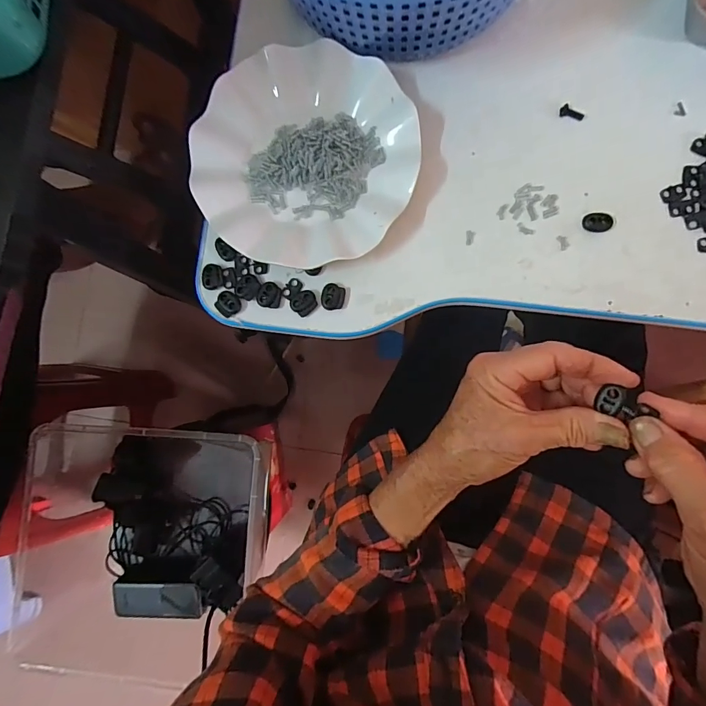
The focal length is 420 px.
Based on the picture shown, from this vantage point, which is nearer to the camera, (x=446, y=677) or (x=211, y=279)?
(x=446, y=677)

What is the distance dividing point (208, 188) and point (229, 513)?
0.495m

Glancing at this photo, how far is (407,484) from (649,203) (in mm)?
287

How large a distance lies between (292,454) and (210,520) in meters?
0.350

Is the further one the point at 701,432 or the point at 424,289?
the point at 424,289

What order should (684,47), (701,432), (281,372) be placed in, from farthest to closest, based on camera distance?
(281,372) → (684,47) → (701,432)

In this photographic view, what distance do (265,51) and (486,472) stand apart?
37.1cm

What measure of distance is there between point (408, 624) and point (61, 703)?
0.941 metres

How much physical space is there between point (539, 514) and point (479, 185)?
1.023 ft

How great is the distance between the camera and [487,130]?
0.343m

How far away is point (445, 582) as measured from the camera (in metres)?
0.349

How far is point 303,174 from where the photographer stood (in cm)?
34.2

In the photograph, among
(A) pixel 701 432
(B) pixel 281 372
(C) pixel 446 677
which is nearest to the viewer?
(A) pixel 701 432

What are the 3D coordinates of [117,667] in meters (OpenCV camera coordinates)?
(-0.528, 0.706, 0.932)

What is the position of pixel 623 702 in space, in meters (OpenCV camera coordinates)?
(0.201, 0.261, 0.310)

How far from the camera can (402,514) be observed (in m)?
0.307

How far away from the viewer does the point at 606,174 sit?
1.085 ft

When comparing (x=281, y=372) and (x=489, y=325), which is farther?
(x=281, y=372)

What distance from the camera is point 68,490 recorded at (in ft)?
3.252

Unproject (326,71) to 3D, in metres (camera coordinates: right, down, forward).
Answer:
(-0.022, -0.235, 0.348)

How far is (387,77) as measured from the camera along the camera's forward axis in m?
0.332

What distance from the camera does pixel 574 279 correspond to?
32.6cm

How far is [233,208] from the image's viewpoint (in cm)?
34.5
